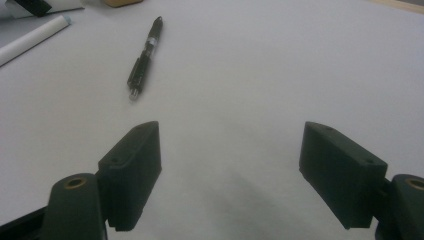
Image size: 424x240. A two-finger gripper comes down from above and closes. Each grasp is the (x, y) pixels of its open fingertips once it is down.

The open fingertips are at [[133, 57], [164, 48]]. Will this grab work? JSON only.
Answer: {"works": false, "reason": "slips"}

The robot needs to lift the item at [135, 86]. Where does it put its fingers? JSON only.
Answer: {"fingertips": [[135, 52], [164, 52]]}

